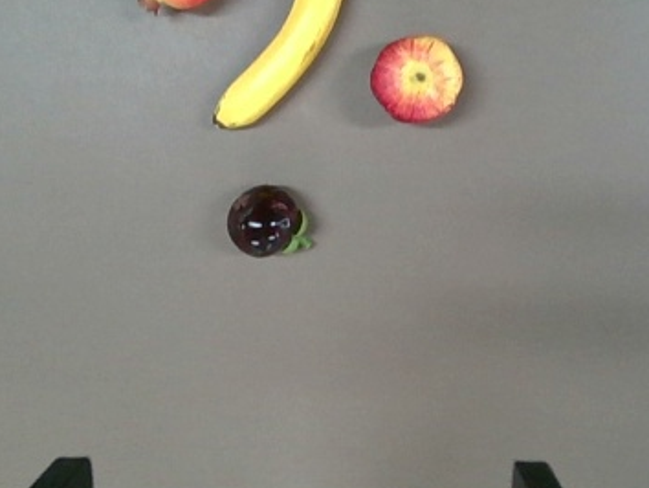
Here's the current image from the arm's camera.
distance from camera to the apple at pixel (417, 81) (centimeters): 54
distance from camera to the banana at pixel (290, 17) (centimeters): 57
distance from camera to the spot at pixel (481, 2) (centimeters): 58
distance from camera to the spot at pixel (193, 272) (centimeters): 65
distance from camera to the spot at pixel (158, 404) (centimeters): 68
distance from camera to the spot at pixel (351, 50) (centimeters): 60
